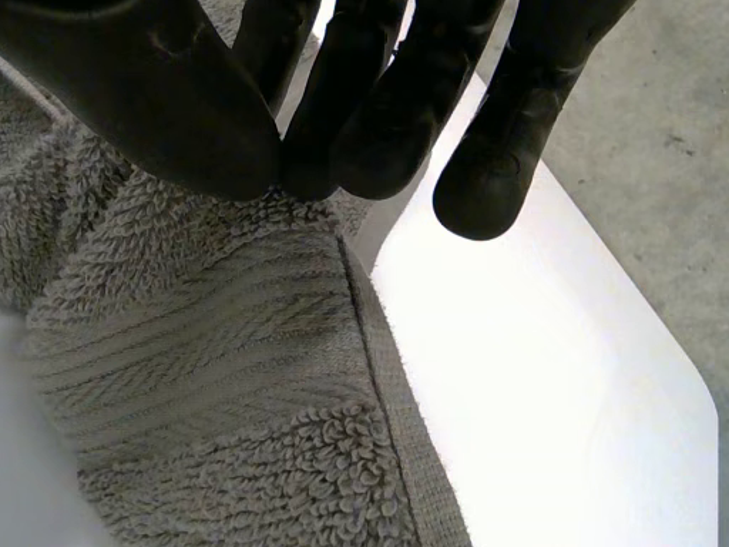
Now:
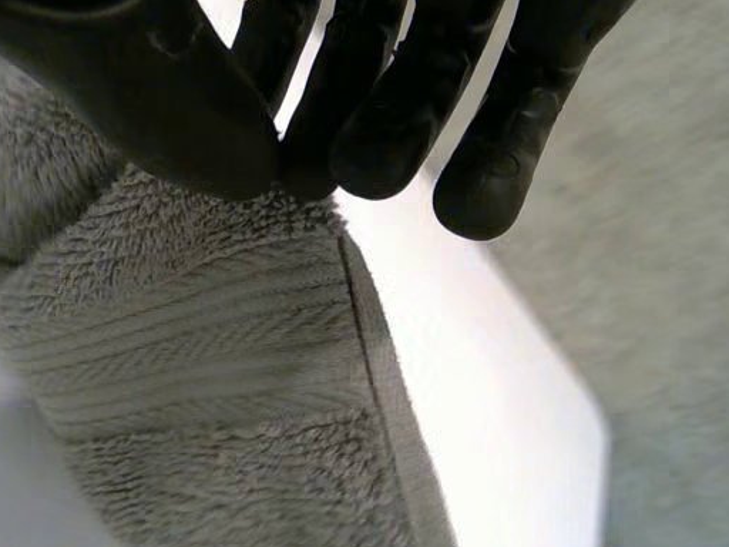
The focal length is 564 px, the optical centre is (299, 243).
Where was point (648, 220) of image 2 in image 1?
out of view
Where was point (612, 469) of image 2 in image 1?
[721, 450]
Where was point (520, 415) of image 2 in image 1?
[630, 384]
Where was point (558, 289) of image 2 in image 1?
[665, 253]
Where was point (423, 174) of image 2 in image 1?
hidden
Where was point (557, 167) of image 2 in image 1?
[671, 117]
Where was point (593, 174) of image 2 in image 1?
[714, 124]
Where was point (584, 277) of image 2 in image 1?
[697, 239]
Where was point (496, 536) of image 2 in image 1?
[616, 510]
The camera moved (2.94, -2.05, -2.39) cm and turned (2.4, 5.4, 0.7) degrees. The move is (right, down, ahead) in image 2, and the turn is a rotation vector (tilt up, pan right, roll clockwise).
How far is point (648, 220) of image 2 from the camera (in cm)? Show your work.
In image 1: out of view, so can't triangulate
Estimated depth: about 55.6 cm
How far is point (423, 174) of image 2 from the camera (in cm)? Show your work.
In image 1: hidden, so can't triangulate
Estimated depth: about 63.1 cm
